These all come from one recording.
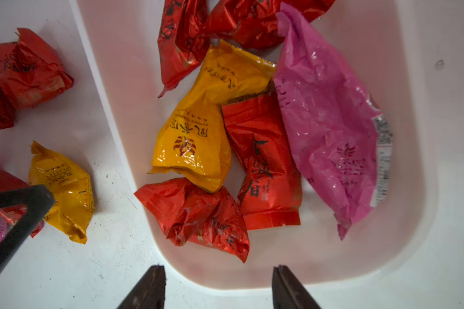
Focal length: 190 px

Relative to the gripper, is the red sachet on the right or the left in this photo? left
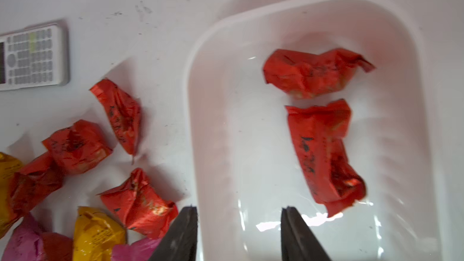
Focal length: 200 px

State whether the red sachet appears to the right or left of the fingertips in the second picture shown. right
